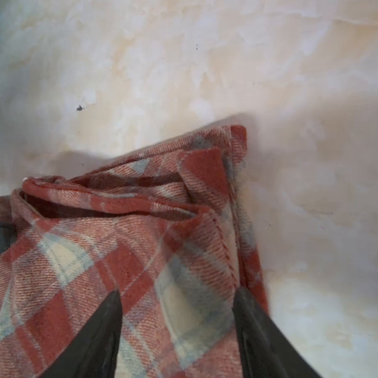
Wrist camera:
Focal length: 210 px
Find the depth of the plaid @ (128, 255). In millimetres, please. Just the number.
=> 151
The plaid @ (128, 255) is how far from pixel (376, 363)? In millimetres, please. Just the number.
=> 154
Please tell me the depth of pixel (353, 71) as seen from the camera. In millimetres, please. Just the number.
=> 139
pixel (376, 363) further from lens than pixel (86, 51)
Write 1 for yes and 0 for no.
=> 0
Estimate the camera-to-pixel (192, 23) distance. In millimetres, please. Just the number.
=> 182
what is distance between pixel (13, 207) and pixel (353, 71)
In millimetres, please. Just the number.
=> 275
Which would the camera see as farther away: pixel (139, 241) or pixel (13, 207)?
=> pixel (13, 207)
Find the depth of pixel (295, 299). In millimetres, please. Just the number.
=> 140
